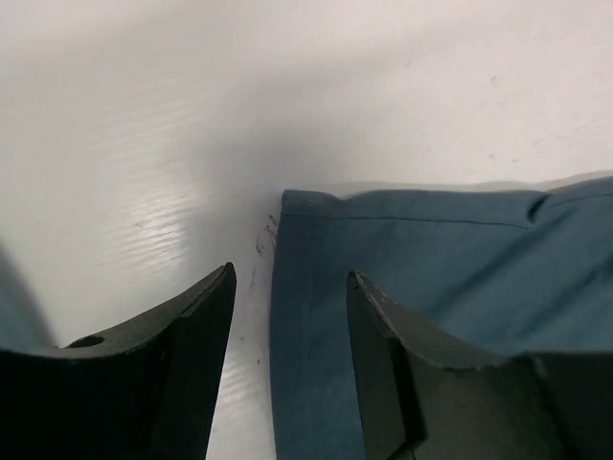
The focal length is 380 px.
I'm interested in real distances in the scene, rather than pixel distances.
Can you measure the spot at [144, 23] to the spot at [195, 63]?
Answer:
About 3 cm
I'm checking: the spot at [163, 99] further than 35 cm from the camera?
Answer:
No
Range to the spot at [146, 147]?
Answer:
About 18 cm
Determine whether the spot at [144, 23] or the spot at [456, 85] is closer to the camera.
Answer:
The spot at [144, 23]
Can you tell how far the spot at [195, 63] is from the camera?
Answer:
About 19 cm
